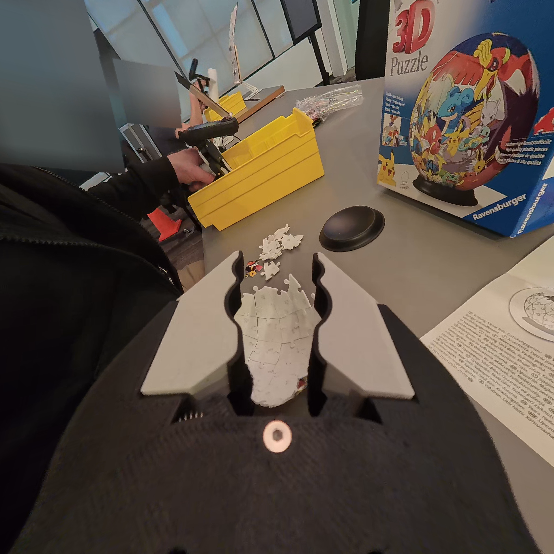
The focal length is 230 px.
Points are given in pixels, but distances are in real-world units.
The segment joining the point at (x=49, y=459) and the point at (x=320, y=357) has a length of 23.9 cm.
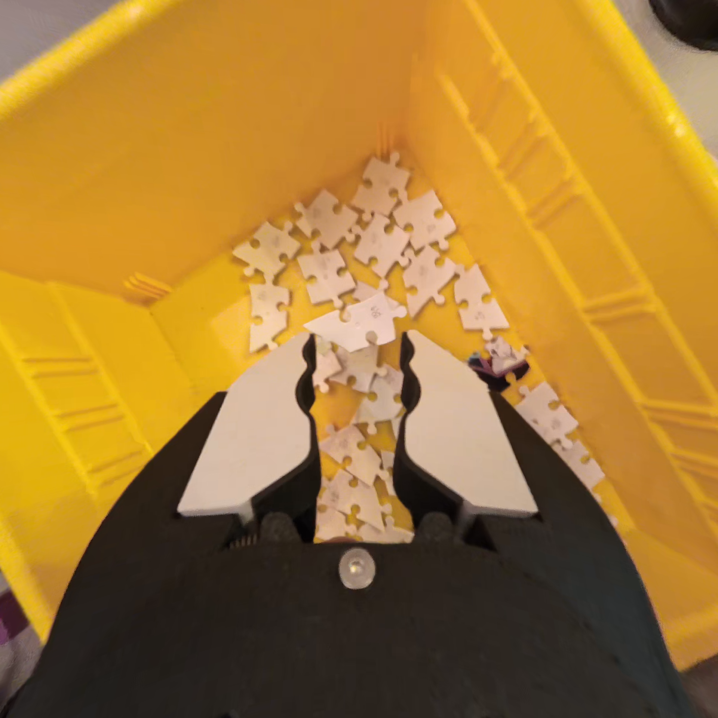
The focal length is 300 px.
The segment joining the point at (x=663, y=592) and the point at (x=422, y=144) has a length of 25.2 cm.
